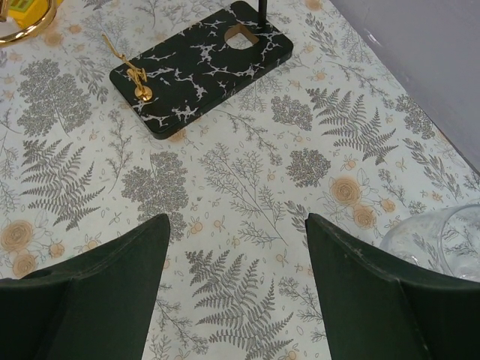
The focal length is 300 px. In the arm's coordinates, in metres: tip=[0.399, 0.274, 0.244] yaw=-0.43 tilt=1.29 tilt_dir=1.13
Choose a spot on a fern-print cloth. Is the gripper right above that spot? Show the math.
Fern-print cloth: pixel (325, 138)
Spot straight below the gripper: (234, 274)
Offset right in the picture ≈ 0.129 m
Offset up in the picture ≈ 0.188 m
Picture right, in the arm's axes = (cos(yaw), sin(yaw)) = (cos(-0.43), sin(-0.43)) = (0.909, -0.417)
Picture up, in the arm's axes = (-sin(yaw), cos(yaw)) = (0.417, 0.909)
Move = offset right × picture right + offset up × picture up = 0.129 × (0.909, -0.417) + 0.188 × (0.417, 0.909) = (0.196, 0.117) m
Target = tip + move = (0.399, 0.274) + (0.196, 0.117) = (0.595, 0.391) m
Distance to move = √(0.196² + 0.117²) = 0.228 m
Lined up (within 0.02 m)? 0.228 ≥ 0.02, so no
